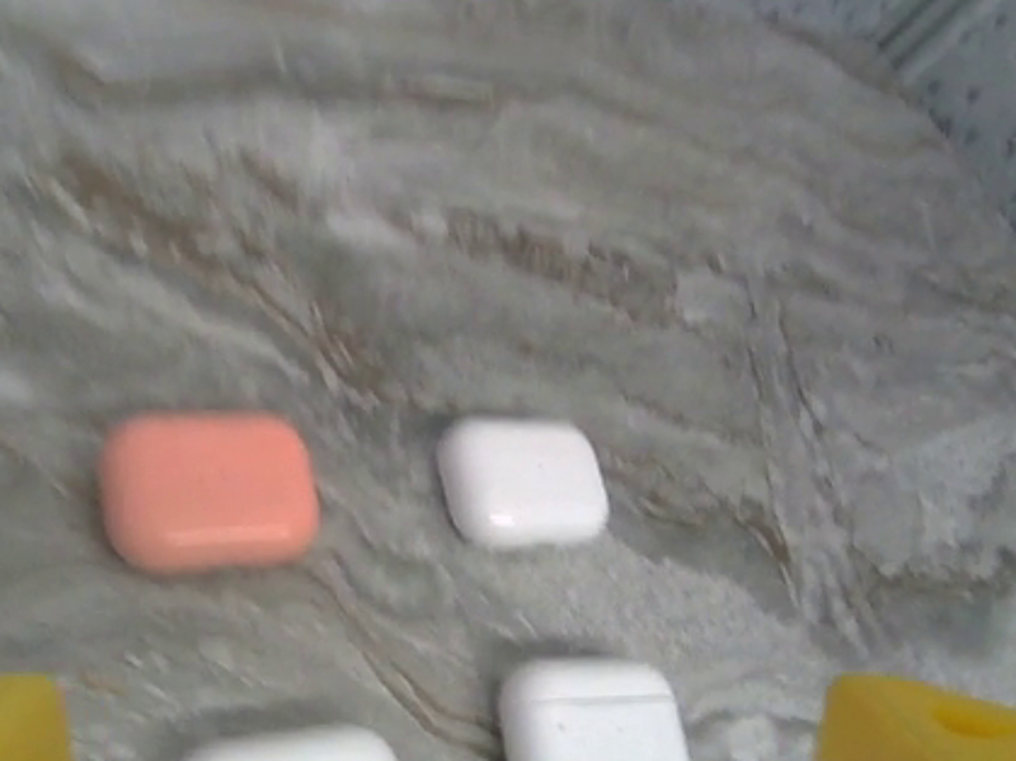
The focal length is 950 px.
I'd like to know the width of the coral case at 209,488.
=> 5.8 centimeters.
